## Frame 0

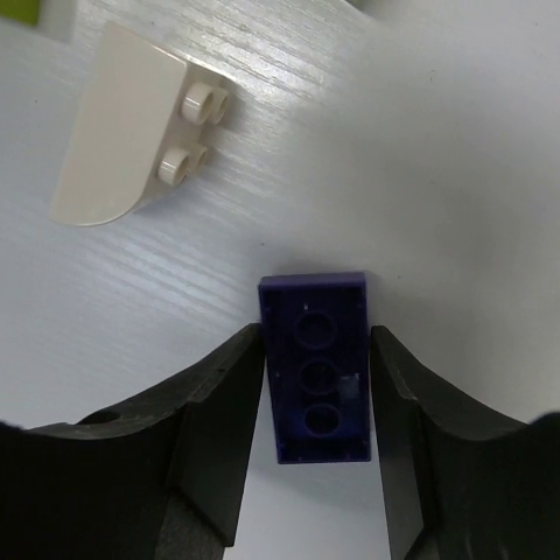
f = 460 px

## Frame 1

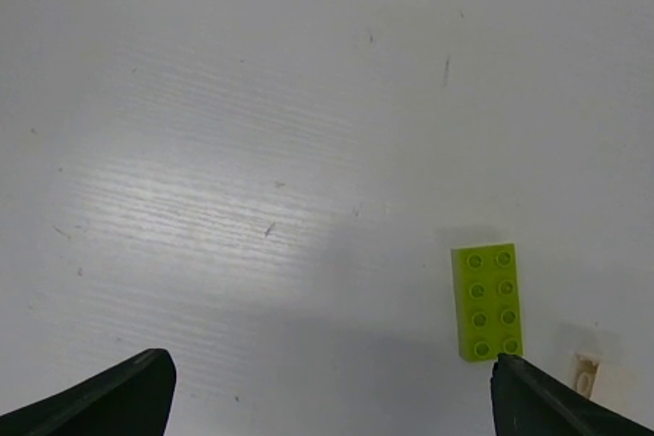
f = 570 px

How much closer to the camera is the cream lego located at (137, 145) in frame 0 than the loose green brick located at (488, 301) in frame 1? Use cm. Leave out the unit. 21.1
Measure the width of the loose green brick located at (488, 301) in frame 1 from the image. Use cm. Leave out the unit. 3.5
